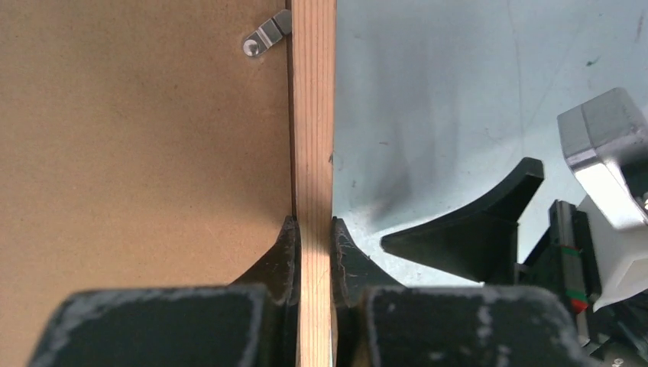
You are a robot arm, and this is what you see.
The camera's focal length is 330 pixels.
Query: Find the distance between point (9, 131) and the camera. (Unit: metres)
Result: Around 0.159 m
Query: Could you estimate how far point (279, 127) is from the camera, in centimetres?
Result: Around 18.0 cm
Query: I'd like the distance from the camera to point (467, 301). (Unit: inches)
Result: Around 1.3 in
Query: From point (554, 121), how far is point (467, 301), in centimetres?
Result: Around 31.1 cm
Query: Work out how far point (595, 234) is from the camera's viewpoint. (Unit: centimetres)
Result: Around 14.5 cm
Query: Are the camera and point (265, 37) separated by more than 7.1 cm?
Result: Yes
